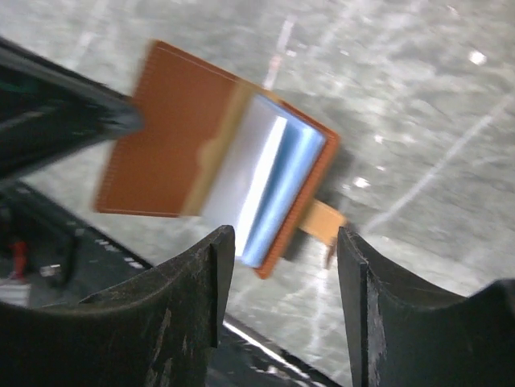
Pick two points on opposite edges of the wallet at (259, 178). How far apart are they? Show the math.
Physical size ≈ 11.9 cm
Edges: (140, 130), (334, 209)
Apparent size = √((334 − 140)² + (209 − 130)²) = 209 px
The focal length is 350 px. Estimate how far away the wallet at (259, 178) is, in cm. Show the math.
Distance = focal length × physical size ÷ apparent size = 350 × 11.9 ÷ 209 = 19.9 cm
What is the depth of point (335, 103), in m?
0.223
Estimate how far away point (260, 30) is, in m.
0.238
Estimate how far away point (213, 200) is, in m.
0.231
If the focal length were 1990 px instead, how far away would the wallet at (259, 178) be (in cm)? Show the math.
Distance = focal length × physical size ÷ apparent size = 1990 × 11.9 ÷ 209 = 113.3 cm
